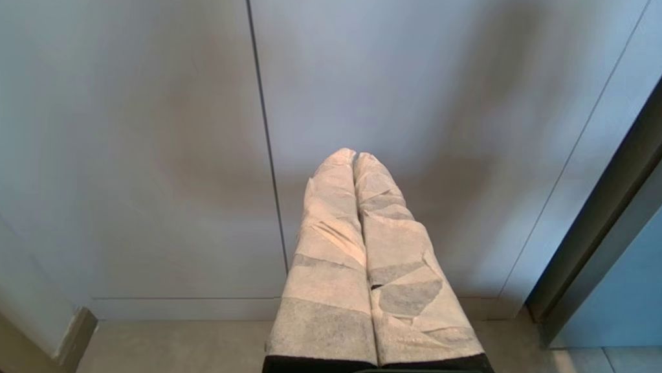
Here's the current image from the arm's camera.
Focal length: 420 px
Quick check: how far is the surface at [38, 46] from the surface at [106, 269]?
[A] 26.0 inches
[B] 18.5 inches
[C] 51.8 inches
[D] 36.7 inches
B
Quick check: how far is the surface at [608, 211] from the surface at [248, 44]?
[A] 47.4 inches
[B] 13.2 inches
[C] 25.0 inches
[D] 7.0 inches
C
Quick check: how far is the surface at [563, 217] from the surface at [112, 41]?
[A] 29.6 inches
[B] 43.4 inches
A
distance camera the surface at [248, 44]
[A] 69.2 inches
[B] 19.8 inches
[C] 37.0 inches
B
